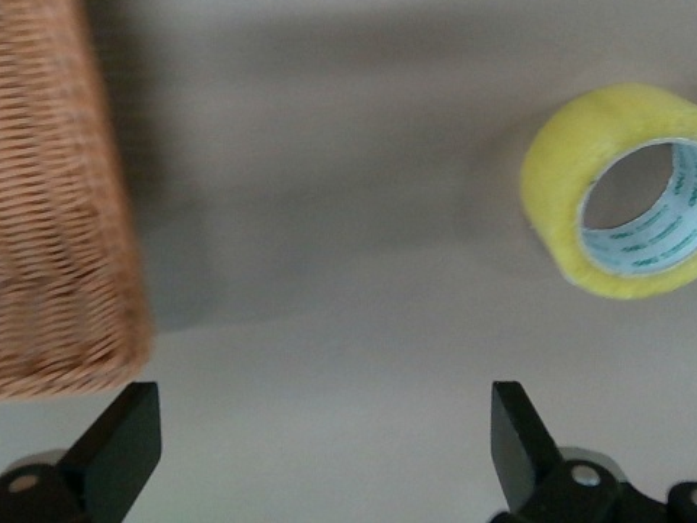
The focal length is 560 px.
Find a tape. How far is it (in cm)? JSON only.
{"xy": [668, 247], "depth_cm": 31.3}
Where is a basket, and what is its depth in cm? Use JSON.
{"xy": [21, 299], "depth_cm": 31.5}
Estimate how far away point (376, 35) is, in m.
0.281
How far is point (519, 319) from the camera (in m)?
0.358
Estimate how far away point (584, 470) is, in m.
0.104
